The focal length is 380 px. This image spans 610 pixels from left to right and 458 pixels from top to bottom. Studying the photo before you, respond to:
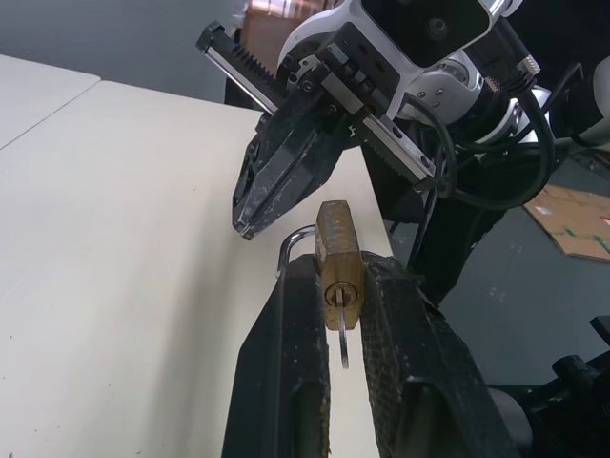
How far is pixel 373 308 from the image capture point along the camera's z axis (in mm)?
79

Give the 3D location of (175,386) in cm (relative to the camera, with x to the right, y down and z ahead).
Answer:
(-7.5, 8.8, 21.5)

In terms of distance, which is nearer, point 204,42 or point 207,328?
point 204,42

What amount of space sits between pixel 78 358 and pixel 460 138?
29.9 centimetres

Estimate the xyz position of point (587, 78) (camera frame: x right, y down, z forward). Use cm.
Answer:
(21.1, -11.7, 27.7)

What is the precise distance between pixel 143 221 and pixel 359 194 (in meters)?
0.241

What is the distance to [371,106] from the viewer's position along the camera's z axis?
154 mm

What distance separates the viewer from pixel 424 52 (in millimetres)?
142

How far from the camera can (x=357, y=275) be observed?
8.7 cm

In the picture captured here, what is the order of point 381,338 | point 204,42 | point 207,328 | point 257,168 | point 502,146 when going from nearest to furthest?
point 381,338 < point 257,168 < point 204,42 < point 207,328 < point 502,146

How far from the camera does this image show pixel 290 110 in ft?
0.460

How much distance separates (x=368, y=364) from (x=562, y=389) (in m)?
0.546

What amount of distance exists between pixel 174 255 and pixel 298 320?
0.250 meters

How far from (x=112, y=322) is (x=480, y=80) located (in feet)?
0.945

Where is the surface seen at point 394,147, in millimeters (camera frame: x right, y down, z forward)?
(38, -37, 160)

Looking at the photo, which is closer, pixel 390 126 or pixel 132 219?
pixel 390 126

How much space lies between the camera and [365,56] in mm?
147

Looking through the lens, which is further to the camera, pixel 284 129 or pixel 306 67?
pixel 306 67

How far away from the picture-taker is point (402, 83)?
15.4 centimetres

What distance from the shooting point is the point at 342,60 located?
0.146 meters

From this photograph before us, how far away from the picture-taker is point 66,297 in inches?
9.64

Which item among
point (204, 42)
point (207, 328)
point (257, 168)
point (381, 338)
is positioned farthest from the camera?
point (207, 328)
